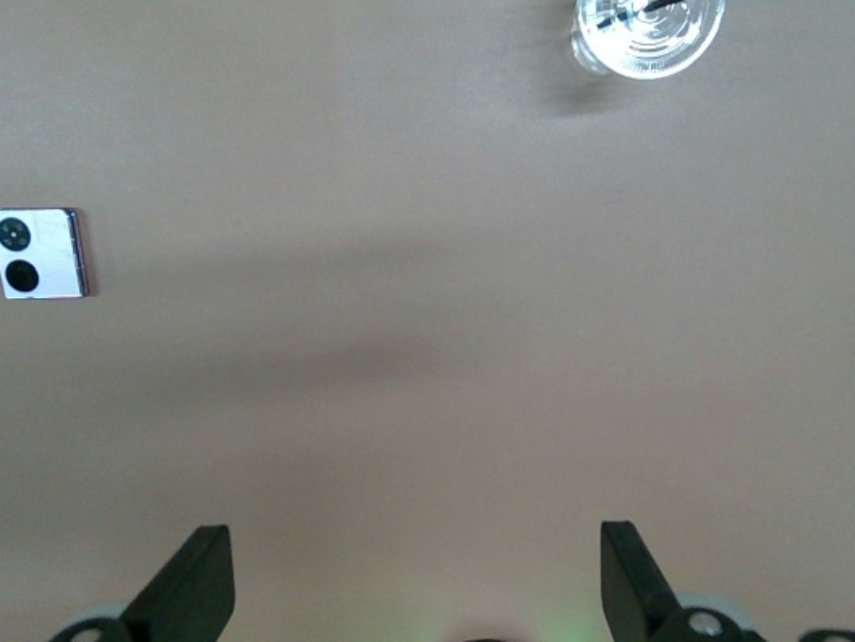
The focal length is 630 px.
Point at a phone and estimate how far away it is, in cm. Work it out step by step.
Location: (39, 253)
Opposite edges: (32, 209), (46, 299)
Span in the image = sqrt((46 - 32)**2 + (299 - 209)**2) = 91 px
Real span ~ 8.6 cm
Distance = focal length * real span / span in the image = 630 * 8.6 / 91 = 59.5 cm
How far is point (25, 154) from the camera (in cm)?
58.1
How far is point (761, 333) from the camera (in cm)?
61.5
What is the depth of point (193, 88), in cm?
56.5
